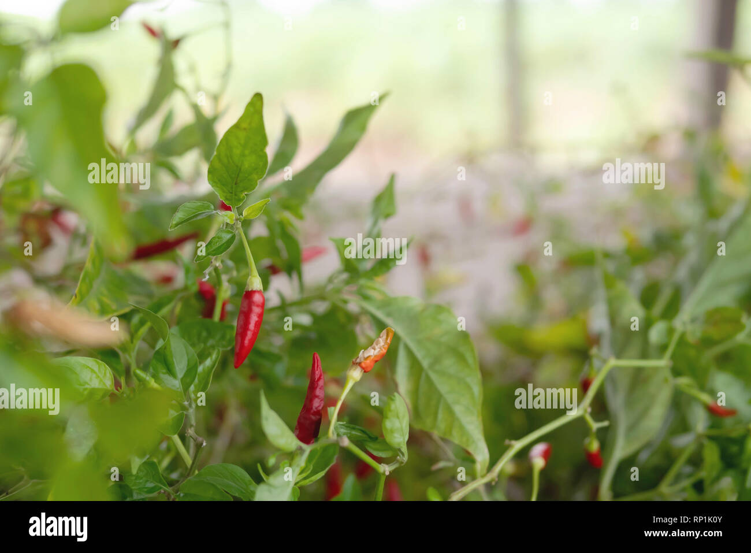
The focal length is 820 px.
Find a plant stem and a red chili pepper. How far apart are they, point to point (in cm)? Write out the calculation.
Plant stem: at (555, 422), depth ≈ 30.7 cm
Red chili pepper: at (312, 405), depth ≈ 26.9 cm
Offset in the image plane ≈ 9.0 cm
Depth offset = 30.7 − 26.9 = 3.8 cm
Straight-line distance = √(offset in the image plane² + depth offset²) = √(9.0² + 3.8²) = 9.8 cm
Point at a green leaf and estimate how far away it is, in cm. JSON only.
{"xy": [629, 384], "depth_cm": 38.5}
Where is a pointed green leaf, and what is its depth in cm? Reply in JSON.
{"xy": [240, 156], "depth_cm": 24.3}
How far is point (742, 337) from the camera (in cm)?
36.3
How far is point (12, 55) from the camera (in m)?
0.211
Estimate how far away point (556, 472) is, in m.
0.434
